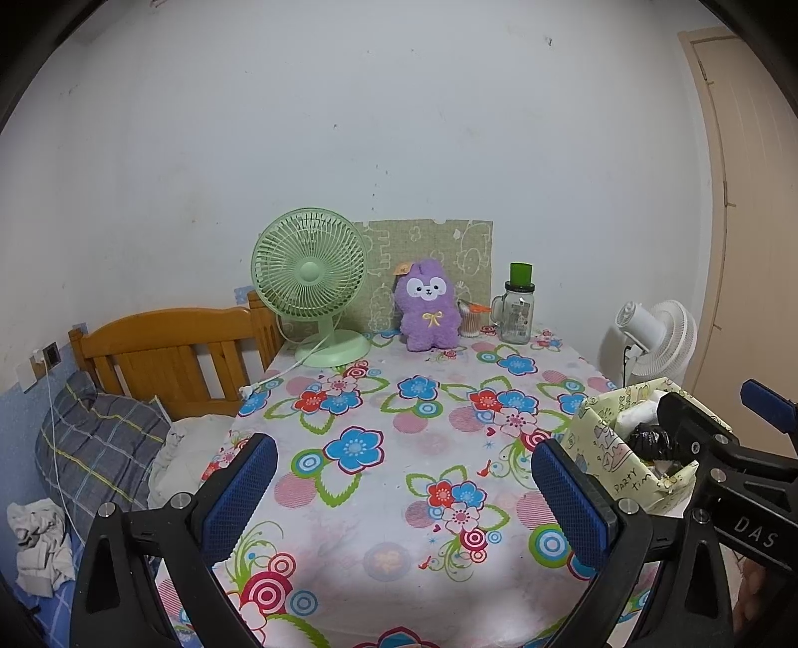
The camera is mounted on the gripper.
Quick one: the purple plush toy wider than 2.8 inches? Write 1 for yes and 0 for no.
1
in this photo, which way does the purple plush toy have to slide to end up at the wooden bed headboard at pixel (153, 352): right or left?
left
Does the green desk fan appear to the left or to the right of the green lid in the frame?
left
